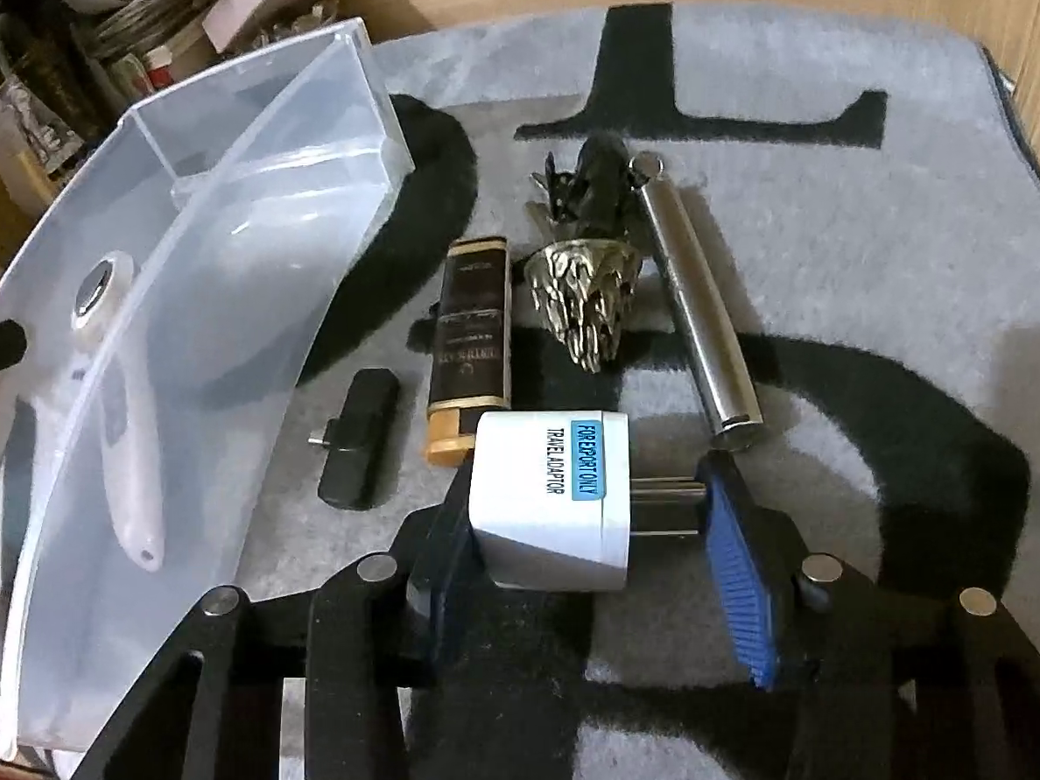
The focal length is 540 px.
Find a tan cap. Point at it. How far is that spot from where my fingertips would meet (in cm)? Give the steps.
Where the fingertips would meet: pixel (598, 485), depth ≈ 12.9 cm
Tan cap: pixel (453, 434), depth ≈ 13.6 cm
Ahead = object depth - fingertip depth = 13.6 - 12.9 = 0.7 cm
Right of the fingertips ≈ -3.8 cm
Down from the fingertips ≈ -1.1 cm
Total distance = √(ahead² + right² + down²) = √(0.7² + (-3.8)² + (-1.1)²) = 4.0 cm
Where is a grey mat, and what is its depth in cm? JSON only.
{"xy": [916, 245], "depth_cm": 16.5}
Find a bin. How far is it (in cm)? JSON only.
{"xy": [198, 298], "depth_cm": 11.5}
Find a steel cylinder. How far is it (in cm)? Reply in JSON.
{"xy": [706, 315], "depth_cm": 14.5}
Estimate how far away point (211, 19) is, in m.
0.26
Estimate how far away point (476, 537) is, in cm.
9.3
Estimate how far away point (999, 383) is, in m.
0.13
